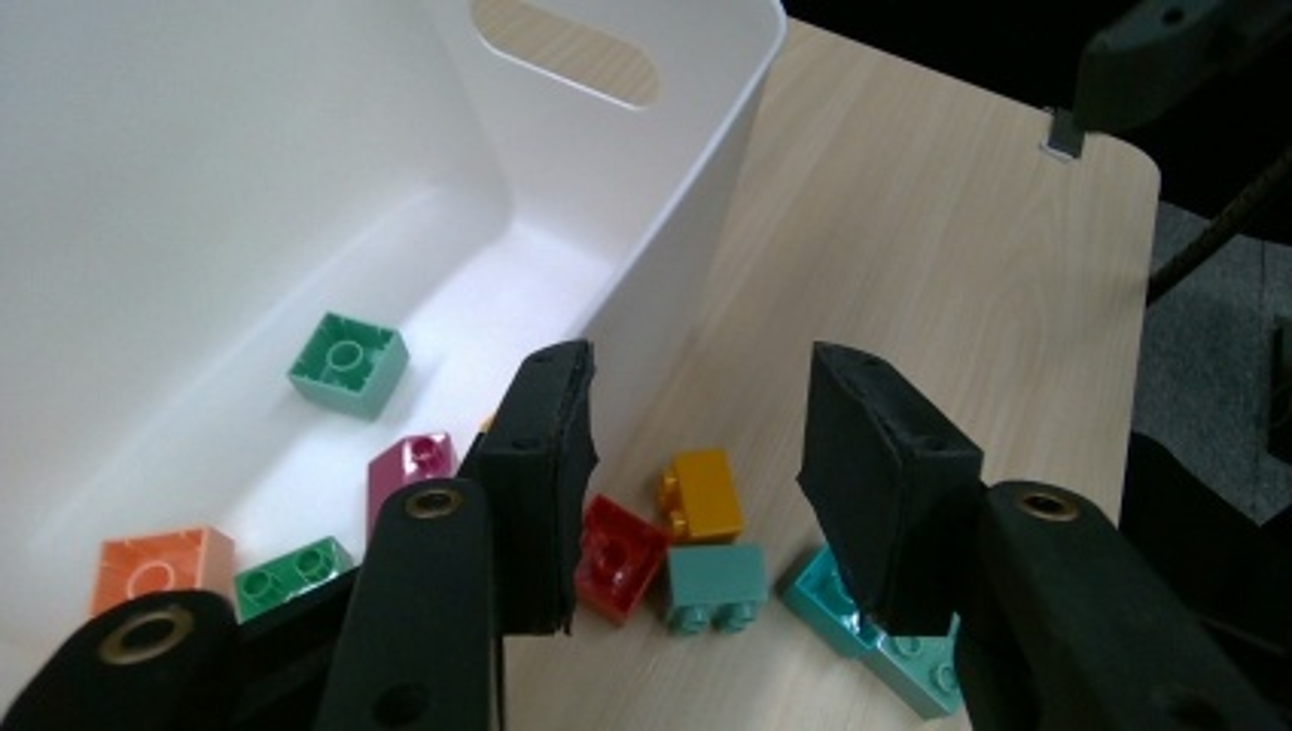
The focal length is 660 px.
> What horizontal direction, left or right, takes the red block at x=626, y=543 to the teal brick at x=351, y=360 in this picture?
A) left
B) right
A
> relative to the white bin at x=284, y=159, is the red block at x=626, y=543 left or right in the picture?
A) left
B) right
B
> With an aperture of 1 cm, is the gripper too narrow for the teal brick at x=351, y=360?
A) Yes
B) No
A
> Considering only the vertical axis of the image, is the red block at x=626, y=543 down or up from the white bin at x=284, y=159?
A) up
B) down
B
